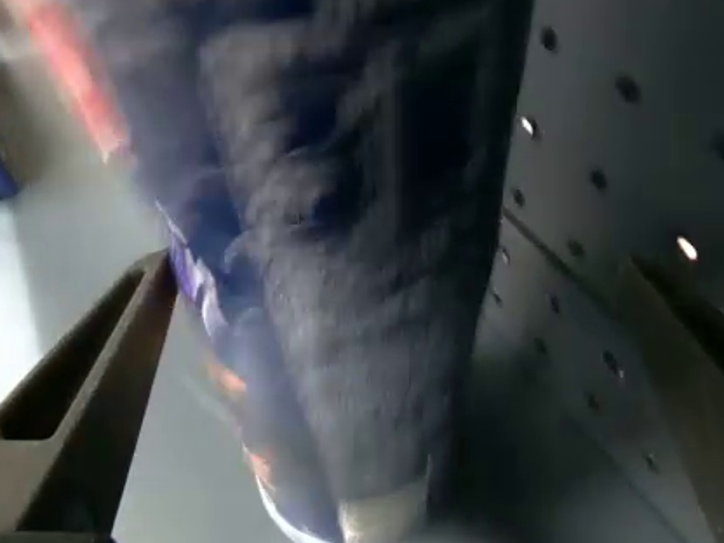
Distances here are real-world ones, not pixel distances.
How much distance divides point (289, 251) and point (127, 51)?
1.41 inches

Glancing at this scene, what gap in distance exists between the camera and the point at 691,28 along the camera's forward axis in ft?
0.404

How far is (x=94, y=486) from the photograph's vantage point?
0.082 meters

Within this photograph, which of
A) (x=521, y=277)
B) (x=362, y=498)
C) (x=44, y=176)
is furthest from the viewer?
(x=44, y=176)

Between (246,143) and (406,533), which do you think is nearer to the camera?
(246,143)

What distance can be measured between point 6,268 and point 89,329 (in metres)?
0.216

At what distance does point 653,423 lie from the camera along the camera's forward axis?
0.176 meters

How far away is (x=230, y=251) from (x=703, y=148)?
0.360 feet

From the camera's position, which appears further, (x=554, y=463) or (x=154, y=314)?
(x=554, y=463)

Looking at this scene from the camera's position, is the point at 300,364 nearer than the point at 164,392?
Yes

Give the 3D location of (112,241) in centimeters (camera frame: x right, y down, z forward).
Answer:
(-12.0, -1.5, 27.7)

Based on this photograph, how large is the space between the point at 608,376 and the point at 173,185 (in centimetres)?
15.7

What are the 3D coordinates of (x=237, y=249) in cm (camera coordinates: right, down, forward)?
(-2.0, -0.3, 9.1)

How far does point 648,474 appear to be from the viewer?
183mm

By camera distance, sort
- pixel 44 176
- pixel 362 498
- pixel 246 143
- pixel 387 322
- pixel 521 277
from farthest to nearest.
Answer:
pixel 44 176, pixel 521 277, pixel 362 498, pixel 387 322, pixel 246 143

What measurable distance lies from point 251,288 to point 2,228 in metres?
0.251

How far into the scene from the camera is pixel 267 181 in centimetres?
8.1

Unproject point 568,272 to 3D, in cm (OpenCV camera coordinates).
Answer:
(6.8, 0.0, 18.8)

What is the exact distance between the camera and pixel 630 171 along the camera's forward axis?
15.2 centimetres

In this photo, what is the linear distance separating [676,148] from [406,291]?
0.084 metres

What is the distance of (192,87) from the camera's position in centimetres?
7.2

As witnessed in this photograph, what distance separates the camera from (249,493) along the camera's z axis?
194 mm

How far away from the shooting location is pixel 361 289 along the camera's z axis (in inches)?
3.85
